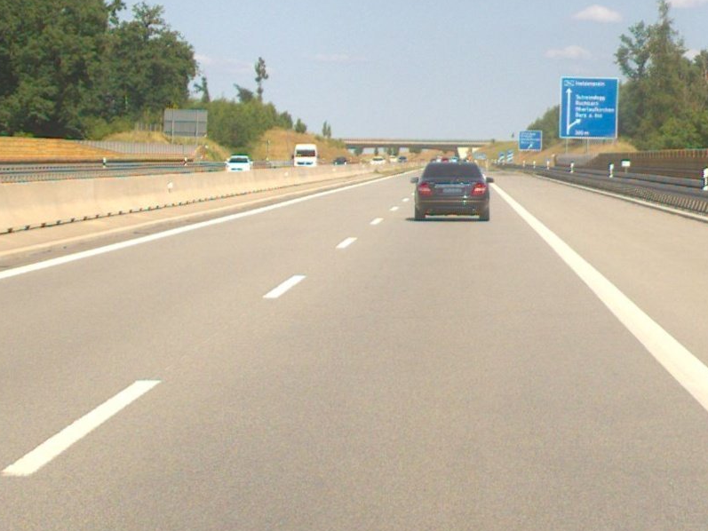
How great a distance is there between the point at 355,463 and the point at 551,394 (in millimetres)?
4456

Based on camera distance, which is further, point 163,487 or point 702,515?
point 163,487

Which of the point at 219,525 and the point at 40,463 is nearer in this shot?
the point at 219,525

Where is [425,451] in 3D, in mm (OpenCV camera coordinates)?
(365, 936, 15458)

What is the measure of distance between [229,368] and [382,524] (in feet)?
27.9

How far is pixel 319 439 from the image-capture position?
16.1 meters

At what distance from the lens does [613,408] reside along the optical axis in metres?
18.1

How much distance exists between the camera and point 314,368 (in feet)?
69.5

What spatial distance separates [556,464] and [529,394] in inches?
169

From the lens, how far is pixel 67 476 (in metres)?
14.3

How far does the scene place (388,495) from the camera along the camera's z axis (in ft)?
44.3

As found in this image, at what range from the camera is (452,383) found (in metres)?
19.9

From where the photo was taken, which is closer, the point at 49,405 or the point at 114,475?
the point at 114,475

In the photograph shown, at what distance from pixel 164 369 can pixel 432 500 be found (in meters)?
7.72

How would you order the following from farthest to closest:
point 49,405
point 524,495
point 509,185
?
point 509,185
point 49,405
point 524,495

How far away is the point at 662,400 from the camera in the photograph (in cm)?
1855

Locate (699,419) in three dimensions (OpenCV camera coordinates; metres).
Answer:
(1.97, 0.88, 17.38)

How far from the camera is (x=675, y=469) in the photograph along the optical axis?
14.6m

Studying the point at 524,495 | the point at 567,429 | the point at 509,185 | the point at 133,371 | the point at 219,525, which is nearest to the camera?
the point at 219,525

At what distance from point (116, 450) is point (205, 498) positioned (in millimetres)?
2104

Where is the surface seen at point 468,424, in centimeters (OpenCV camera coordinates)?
(64, 88, 1706)

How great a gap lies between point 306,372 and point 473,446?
538 cm

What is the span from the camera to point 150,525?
1250 cm
